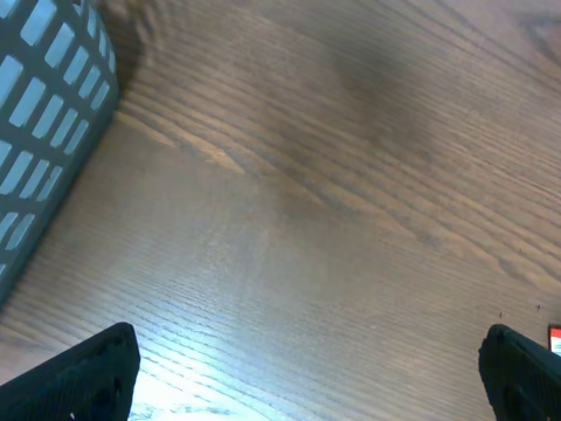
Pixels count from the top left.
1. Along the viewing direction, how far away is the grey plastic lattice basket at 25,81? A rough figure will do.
approximately 8 inches
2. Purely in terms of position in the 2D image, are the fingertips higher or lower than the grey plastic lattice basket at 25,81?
lower
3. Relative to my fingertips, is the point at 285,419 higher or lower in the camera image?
lower
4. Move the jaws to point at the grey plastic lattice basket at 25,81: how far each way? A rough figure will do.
left 6 inches; up 2 inches
